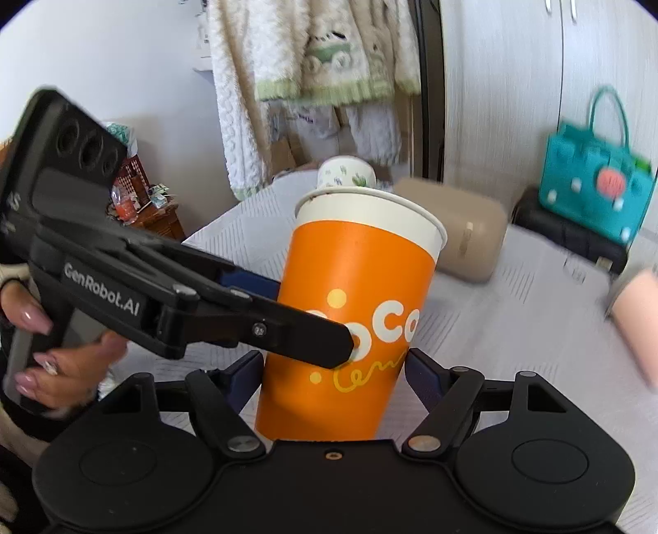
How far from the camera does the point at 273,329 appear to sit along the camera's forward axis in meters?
0.098

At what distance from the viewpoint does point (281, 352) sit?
10.1 cm

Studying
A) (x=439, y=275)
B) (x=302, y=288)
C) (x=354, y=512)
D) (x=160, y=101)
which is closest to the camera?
(x=354, y=512)

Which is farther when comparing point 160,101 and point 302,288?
point 160,101

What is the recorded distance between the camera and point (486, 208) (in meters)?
0.226

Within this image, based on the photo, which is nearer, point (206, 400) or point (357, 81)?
point (206, 400)

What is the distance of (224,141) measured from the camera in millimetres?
828

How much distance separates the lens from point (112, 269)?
66 mm

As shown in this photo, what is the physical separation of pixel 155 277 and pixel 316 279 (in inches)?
2.21

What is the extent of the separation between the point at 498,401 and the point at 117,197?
45.91 inches

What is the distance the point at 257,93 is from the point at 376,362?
0.703 m

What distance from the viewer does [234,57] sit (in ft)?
2.219

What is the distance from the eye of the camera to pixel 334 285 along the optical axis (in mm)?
108

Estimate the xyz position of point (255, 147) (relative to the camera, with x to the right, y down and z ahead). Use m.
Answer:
(-0.235, -0.431, 0.855)

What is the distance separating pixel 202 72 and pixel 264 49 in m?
0.825

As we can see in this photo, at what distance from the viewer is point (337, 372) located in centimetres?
10.6

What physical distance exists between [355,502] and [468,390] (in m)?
0.050

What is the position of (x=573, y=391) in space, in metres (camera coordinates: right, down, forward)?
(0.186, 0.080, 0.170)

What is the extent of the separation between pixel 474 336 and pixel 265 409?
0.177 metres

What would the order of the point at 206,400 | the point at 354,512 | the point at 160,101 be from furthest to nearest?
the point at 160,101 > the point at 206,400 > the point at 354,512

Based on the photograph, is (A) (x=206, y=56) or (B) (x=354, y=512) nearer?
(B) (x=354, y=512)

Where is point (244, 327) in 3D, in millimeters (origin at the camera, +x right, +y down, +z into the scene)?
(-27, 13, 93)

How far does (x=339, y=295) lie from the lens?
107mm
